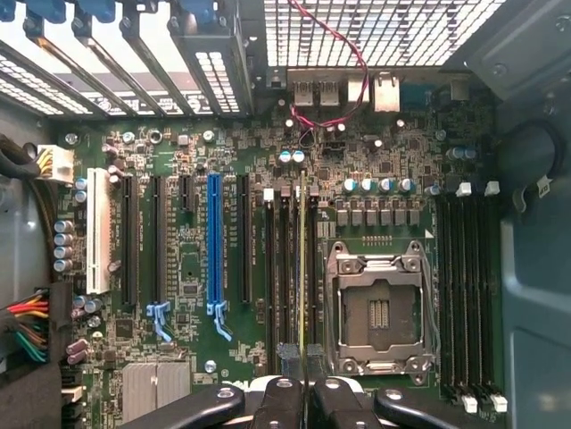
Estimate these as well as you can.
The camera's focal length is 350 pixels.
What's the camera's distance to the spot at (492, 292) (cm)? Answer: 25.4 centimetres
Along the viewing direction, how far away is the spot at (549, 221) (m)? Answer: 0.215 metres
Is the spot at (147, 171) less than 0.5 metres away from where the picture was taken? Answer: yes
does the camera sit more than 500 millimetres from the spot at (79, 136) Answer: no
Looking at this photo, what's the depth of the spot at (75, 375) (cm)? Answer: 24.2 centimetres
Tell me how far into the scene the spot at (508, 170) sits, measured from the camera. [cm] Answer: 24.7 centimetres
